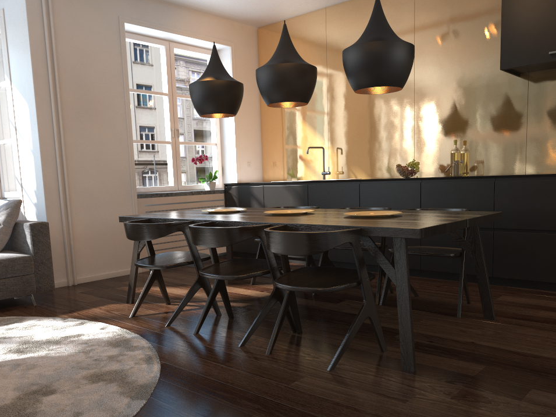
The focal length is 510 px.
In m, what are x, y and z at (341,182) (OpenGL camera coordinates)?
(0.62, 0.25, -5.10)

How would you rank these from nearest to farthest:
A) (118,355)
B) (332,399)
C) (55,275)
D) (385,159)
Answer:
(332,399) → (118,355) → (55,275) → (385,159)

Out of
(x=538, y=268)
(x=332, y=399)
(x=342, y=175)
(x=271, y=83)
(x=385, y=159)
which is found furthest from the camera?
(x=342, y=175)

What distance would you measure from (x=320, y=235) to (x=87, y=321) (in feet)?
6.32

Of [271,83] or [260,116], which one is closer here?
[271,83]

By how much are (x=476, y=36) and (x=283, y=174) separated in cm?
266

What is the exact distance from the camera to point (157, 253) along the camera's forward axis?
5501 mm

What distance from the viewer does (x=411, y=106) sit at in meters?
5.29

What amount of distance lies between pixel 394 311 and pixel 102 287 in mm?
2668

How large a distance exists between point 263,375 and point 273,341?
1.12ft

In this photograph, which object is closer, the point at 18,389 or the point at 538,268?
the point at 18,389

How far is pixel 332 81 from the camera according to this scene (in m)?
5.92

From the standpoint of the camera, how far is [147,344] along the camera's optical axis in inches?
114

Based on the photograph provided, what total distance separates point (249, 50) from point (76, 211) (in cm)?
301

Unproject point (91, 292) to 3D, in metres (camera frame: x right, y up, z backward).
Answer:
(-1.63, -0.73, -4.43)

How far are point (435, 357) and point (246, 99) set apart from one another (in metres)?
4.64

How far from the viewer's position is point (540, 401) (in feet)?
6.60

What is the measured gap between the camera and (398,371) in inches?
93.4

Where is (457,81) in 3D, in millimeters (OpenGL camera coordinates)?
(1697, 1193, -4972)

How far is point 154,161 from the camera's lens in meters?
52.2

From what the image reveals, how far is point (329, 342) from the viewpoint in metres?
2.84

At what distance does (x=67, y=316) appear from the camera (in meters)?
3.64

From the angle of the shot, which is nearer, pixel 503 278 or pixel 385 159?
pixel 503 278
